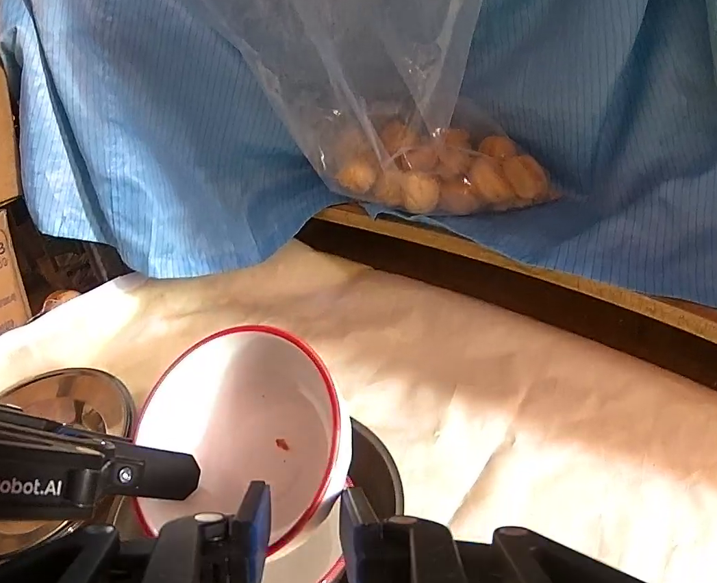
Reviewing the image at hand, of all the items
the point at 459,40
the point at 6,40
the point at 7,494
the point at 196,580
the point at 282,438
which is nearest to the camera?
the point at 196,580

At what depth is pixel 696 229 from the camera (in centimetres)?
25.7

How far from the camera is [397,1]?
8.72 inches

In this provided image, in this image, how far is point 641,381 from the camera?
0.267 metres

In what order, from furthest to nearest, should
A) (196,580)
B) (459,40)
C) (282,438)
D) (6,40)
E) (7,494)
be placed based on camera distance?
(6,40), (459,40), (282,438), (7,494), (196,580)

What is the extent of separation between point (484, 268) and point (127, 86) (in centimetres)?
30.0

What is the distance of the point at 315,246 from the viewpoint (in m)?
0.442

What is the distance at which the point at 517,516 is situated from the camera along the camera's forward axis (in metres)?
0.215

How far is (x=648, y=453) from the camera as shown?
0.231m

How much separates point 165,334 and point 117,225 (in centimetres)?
9.8

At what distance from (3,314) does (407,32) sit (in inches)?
14.26

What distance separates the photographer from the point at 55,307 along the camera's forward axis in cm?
36.7

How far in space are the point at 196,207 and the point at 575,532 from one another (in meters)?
0.361

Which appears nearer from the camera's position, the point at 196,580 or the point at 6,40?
the point at 196,580

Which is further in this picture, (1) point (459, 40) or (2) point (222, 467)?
(1) point (459, 40)

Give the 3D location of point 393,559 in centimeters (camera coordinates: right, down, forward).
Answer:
(0.8, 5.2, 8.9)

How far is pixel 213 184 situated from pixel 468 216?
0.726 feet

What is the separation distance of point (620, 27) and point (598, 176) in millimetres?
109

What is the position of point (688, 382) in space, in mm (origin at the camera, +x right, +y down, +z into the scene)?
(201, 45, 256)

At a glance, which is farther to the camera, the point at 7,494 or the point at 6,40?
the point at 6,40

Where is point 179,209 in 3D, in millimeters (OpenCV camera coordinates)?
(-141, -69, 387)

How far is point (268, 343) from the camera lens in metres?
0.165

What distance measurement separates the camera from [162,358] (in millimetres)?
360
